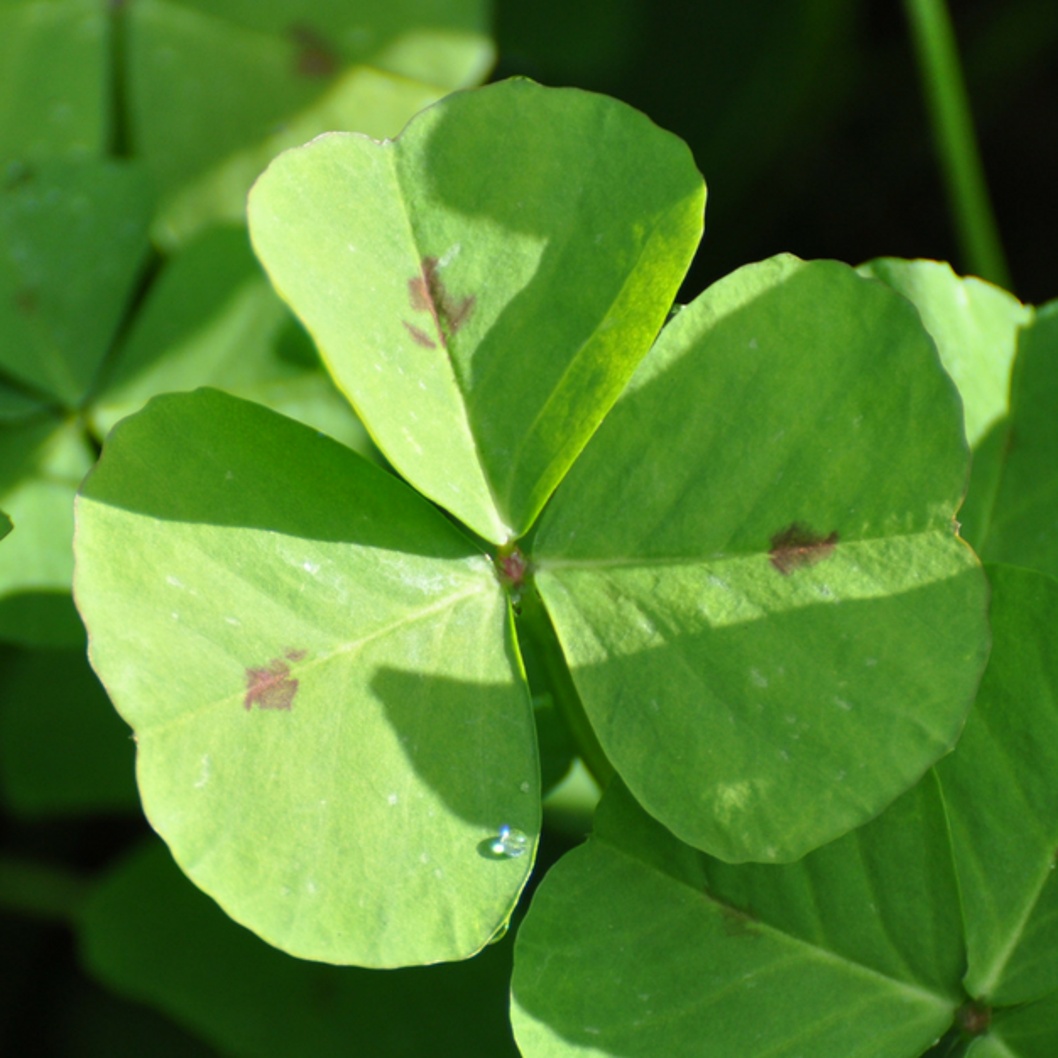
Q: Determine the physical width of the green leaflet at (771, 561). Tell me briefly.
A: It measures about 0.9 inches.
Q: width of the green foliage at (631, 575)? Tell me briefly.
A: 1.3 inches wide.
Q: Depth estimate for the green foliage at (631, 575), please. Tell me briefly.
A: Close to 3.2 inches.
